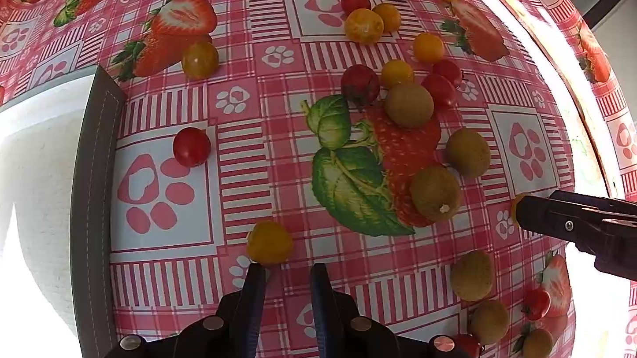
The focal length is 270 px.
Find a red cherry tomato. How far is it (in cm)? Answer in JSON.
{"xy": [190, 146], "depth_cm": 12.4}
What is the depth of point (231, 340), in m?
0.070
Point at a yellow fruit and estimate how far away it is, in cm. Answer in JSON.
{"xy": [268, 246], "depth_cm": 11.6}
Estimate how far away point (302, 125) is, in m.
0.142
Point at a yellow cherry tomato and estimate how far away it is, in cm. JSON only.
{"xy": [364, 25], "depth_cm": 13.4}
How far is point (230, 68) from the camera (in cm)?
14.9
